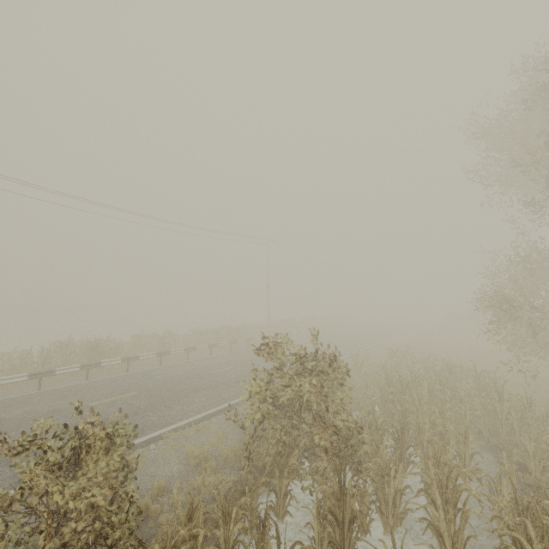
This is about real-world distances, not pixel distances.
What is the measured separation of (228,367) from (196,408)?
5738 mm

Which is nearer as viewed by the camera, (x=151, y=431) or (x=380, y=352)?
(x=151, y=431)

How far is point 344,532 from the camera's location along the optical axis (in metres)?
4.98

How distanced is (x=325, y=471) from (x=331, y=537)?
1883mm

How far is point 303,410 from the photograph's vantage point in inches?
284

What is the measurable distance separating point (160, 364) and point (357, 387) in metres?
11.7

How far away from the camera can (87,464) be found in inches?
172

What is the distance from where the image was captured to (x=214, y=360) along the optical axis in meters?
18.0

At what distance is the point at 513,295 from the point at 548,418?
578 centimetres

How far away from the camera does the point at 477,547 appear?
17.9ft

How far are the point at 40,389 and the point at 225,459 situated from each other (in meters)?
10.2

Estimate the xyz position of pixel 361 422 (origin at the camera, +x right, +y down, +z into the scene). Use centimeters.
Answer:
(242, 411, 762)

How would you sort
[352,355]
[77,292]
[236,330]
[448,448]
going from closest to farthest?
[448,448], [352,355], [236,330], [77,292]

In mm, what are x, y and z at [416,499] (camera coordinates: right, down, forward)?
(3519, 5582, 6805)

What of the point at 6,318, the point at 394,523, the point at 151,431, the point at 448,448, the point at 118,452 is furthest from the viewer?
the point at 6,318

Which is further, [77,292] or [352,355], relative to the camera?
[77,292]

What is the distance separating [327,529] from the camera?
466cm

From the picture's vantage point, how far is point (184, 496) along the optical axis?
5898 mm

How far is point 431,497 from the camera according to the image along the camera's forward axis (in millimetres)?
5379

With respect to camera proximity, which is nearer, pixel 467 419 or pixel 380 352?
pixel 467 419
